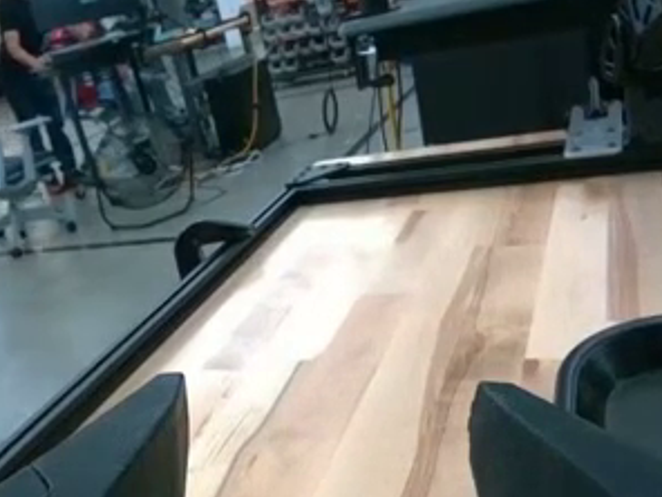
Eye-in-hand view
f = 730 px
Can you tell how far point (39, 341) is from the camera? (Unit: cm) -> Approx. 267.2 cm.
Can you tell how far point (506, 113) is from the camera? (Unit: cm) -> Approx. 167.8 cm.
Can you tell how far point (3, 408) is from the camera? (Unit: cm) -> Approx. 223.9 cm.
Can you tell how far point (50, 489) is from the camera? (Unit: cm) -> Approx. 6.6 cm.
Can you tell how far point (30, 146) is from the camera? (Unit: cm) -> Approx. 383.0 cm.
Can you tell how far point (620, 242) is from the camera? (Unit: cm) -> Approx. 56.4 cm.
